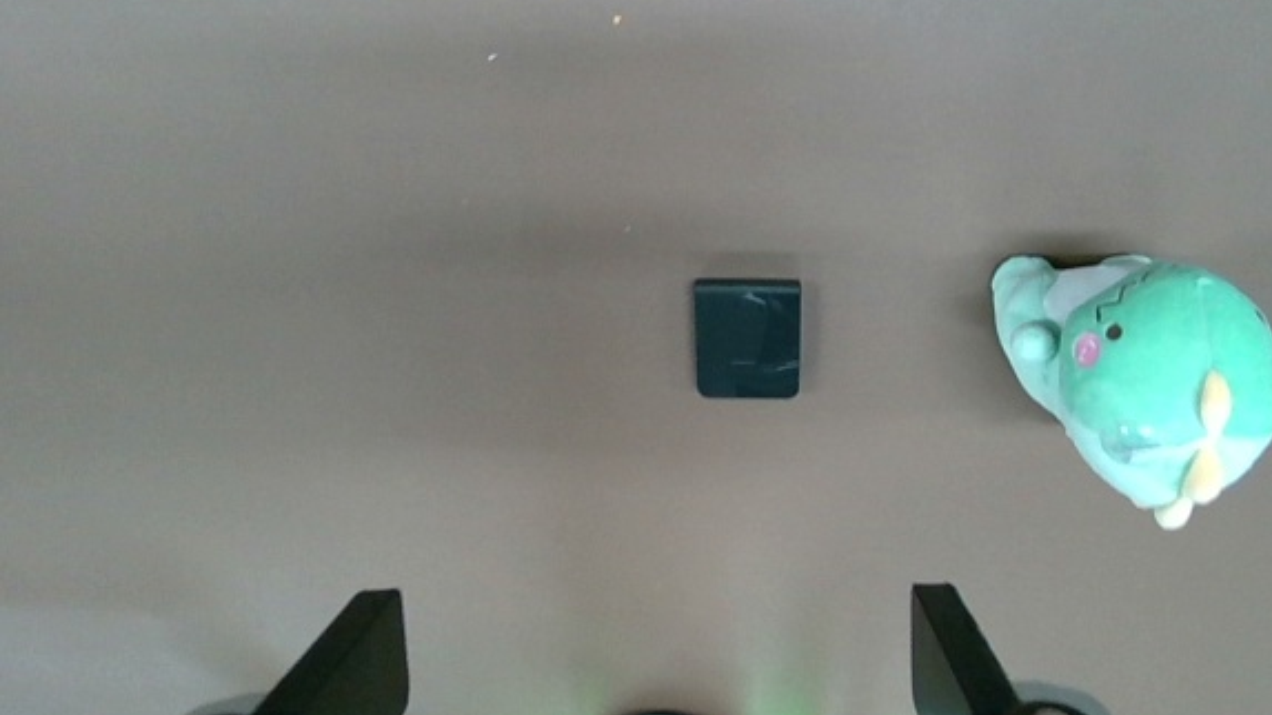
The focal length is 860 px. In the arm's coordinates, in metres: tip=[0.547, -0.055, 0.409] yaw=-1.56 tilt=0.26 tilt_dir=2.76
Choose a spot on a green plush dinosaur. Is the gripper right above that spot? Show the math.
Green plush dinosaur: at (1155, 380)
Spot straight below the gripper: (756, 158)
Offset right in the picture: about 0.195 m
Offset up in the picture: about -0.069 m
Picture right, in the arm's axes = (cos(yaw), sin(yaw)) = (cos(-1.56), sin(-1.56)) = (0.011, -1.000)
Picture up, in the arm's axes = (-sin(yaw), cos(yaw)) = (1.000, 0.011)
Move = offset right * picture right + offset up * picture up = 0.195 * (0.011, -1.000) + (-0.069) * (1.000, 0.011) = (-0.067, -0.196) m
Target = tip + move = (0.547, -0.055) + (-0.067, -0.196) = (0.480, -0.251) m
Length of the move = sqrt((-0.067)^2 + (-0.196)^2) = 0.207 m
Lined up (within 0.02 m)? 0.207 >= 0.02, so no
